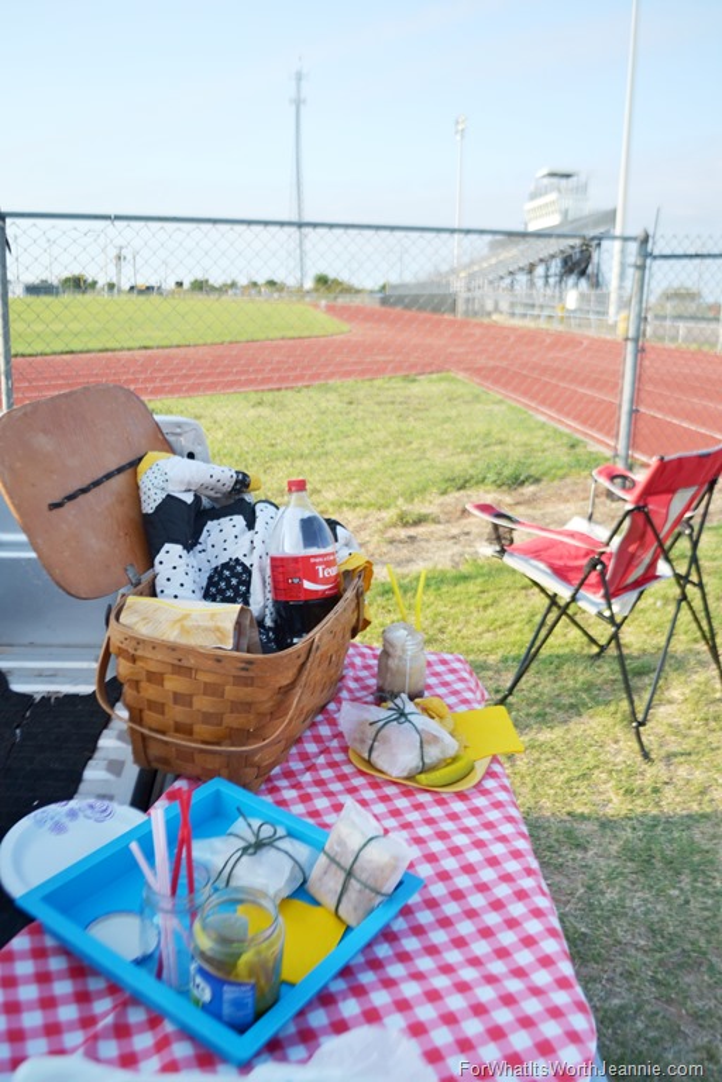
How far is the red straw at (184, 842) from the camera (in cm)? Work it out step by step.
Opposite edges: (188, 788), (188, 897)
Actual size ≈ 12.6 cm
Size in the image = 897 - 788 = 109 px
Focal length ≈ 890 px
Distance = focal length · actual size / size in the image = 890 · 12.6 / 109 = 102.9 cm
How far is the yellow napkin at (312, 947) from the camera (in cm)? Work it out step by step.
Opposite edges: (294, 898), (294, 985)
Actual size ≈ 10.7 cm
Size in the image = 985 - 898 = 87 px
Distance = focal length · actual size / size in the image = 890 · 10.7 / 87 = 109.5 cm
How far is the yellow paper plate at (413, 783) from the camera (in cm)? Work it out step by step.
Opposite edges: (349, 758), (489, 767)
Actual size ≈ 23.9 cm
Size in the image = √((489 - 349)² + (767 - 758)²) = 140 px
Distance = focal length · actual size / size in the image = 890 · 23.9 / 140 = 151.9 cm
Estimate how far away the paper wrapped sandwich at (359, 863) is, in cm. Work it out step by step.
Opposite edges: (379, 823), (318, 903)
Actual size ≈ 12.8 cm
Size in the image = √((379 - 318)² + (903 - 823)²) = 101 px
Distance = focal length · actual size / size in the image = 890 · 12.8 / 101 = 112.8 cm
